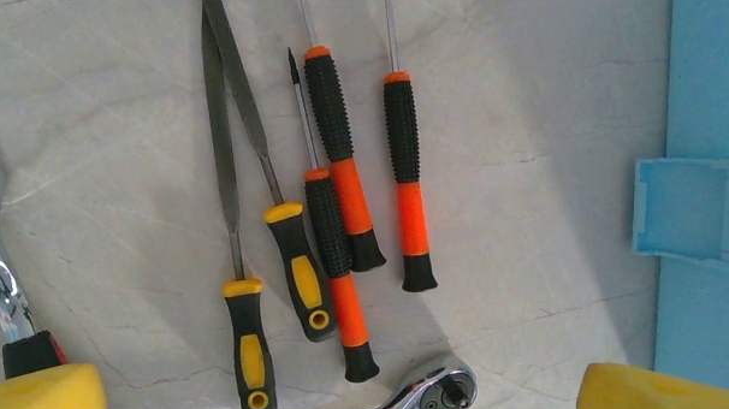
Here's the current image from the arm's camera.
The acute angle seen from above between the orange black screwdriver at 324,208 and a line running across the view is 79°.
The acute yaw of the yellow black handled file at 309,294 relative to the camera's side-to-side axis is 73°.
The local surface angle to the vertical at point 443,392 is 87°.
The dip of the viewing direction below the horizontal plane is 73°.
